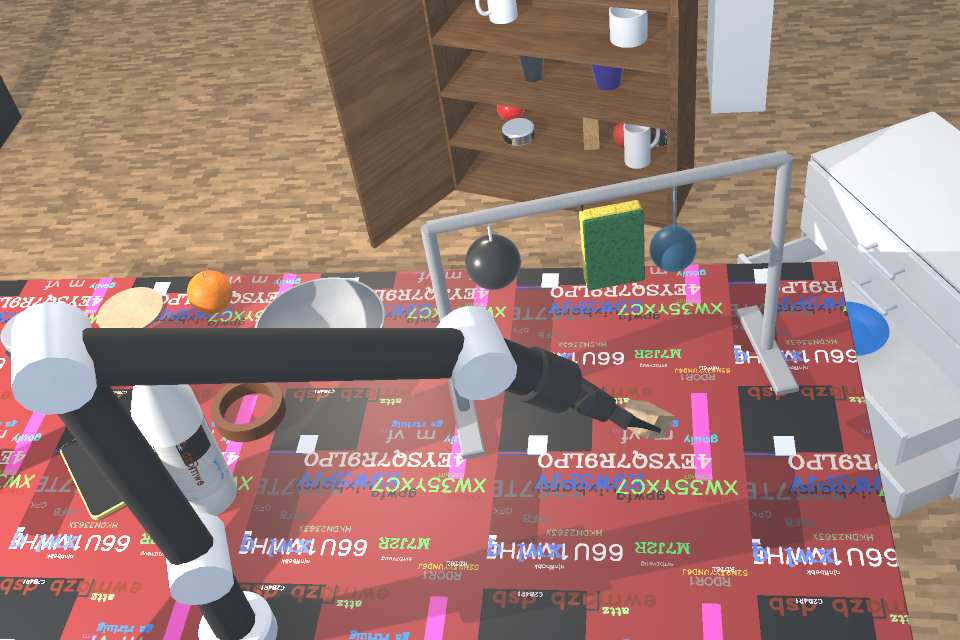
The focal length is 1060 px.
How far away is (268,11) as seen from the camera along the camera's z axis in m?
3.843

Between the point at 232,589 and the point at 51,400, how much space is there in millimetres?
368

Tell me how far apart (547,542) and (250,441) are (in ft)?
1.458

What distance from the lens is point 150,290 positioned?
170.6 centimetres

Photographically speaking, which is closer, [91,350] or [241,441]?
[91,350]

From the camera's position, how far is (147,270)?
9.472 feet

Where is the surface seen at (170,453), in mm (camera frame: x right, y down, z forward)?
(-373, 161, 1281)

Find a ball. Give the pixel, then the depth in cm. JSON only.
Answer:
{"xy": [493, 262], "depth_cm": 123.6}

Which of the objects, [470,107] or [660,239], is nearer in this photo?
[660,239]

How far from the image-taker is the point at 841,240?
2.123 m

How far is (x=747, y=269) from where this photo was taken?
158.0 cm

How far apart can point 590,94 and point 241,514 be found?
162.4cm

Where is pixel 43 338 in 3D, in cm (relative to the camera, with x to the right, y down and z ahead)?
(-35.7, 1.5, 86.9)

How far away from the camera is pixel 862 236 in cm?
204.5

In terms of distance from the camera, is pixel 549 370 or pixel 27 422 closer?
pixel 549 370

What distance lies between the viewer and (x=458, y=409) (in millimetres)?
1440

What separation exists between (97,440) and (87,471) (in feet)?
1.810

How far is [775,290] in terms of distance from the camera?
4.492ft
